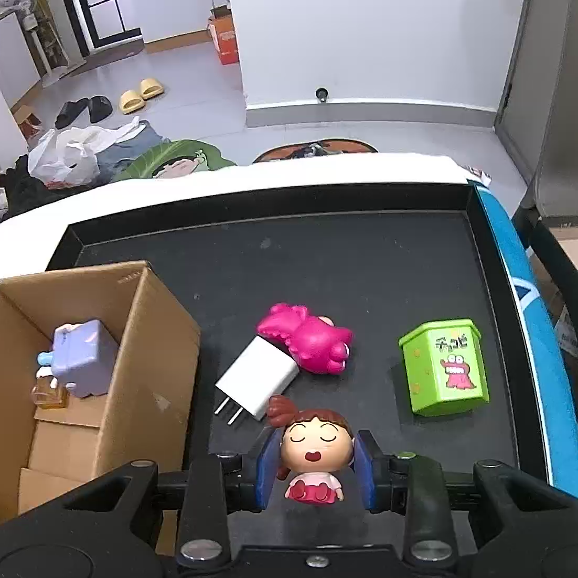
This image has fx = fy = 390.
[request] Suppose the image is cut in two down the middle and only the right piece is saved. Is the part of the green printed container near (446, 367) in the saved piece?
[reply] yes
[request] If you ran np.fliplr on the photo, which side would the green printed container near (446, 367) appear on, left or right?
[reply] left
